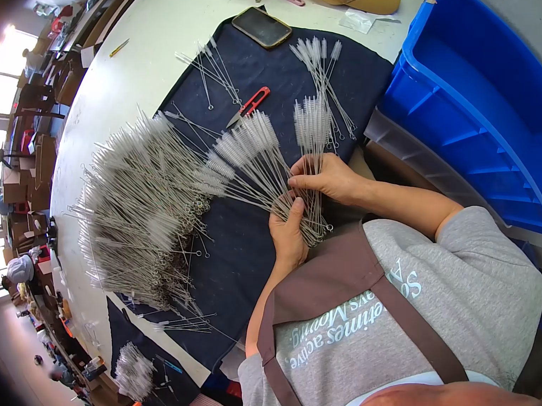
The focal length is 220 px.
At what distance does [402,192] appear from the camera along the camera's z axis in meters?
0.29

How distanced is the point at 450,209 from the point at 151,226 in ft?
1.74

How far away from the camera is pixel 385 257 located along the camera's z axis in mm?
215

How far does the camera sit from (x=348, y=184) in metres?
0.29

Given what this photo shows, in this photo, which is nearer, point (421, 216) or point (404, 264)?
point (404, 264)

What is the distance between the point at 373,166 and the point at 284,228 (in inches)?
30.27

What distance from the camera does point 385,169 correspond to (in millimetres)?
910

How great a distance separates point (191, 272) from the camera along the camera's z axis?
48.8 centimetres

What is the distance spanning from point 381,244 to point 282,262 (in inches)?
6.69

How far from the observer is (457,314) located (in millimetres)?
114

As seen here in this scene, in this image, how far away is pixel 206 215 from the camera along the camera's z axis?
0.47 m

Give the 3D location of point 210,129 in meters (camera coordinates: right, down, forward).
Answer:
(-0.137, -0.161, 0.452)

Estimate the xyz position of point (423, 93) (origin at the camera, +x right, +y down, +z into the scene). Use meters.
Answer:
(0.256, -0.190, 0.269)

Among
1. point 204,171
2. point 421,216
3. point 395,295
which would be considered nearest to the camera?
point 395,295

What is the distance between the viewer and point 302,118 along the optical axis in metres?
0.29

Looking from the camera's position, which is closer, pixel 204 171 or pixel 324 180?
pixel 324 180

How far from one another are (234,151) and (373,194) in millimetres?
219

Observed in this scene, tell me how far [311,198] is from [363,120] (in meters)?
0.20

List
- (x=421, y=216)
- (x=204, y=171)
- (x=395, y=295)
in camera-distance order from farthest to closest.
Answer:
(x=204, y=171), (x=421, y=216), (x=395, y=295)

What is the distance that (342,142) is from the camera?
39.2 centimetres

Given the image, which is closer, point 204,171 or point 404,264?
point 404,264

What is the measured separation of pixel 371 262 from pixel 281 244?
0.523 feet

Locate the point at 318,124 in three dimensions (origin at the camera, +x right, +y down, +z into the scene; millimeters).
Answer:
(88, -151, 390)
